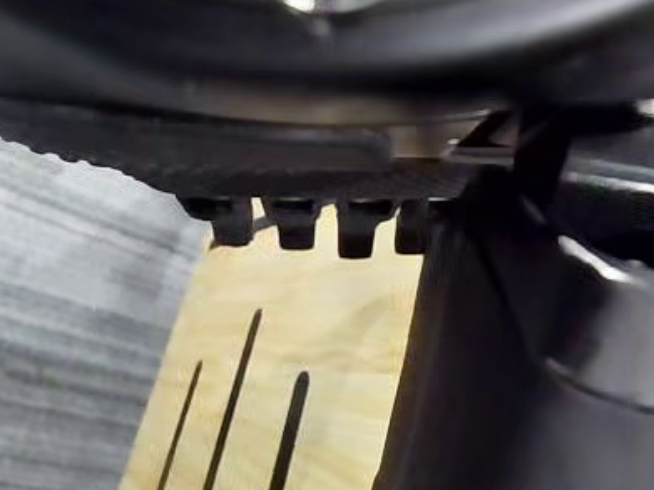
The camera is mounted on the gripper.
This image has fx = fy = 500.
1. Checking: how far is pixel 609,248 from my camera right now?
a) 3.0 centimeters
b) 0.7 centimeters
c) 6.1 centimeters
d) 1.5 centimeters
c)
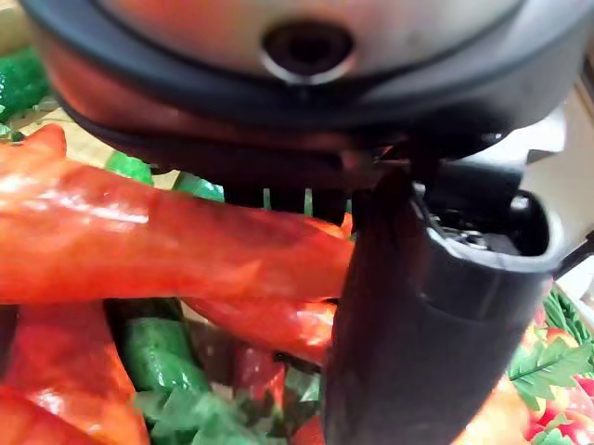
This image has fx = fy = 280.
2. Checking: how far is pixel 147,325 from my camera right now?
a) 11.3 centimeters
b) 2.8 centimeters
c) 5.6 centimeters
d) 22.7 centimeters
a)
